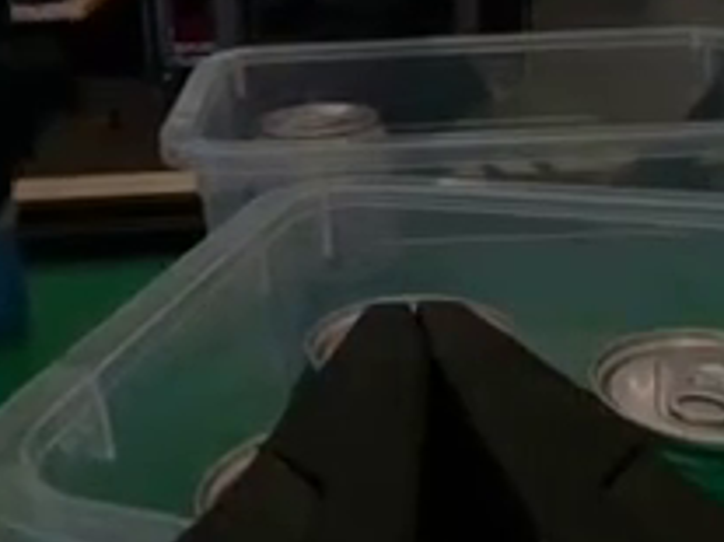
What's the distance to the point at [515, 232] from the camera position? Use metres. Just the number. 0.327
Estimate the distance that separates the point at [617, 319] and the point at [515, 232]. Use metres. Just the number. 0.037
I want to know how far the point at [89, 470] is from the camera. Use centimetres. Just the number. 22.2
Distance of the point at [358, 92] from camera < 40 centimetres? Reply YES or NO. NO
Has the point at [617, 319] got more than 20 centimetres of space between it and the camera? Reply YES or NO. YES
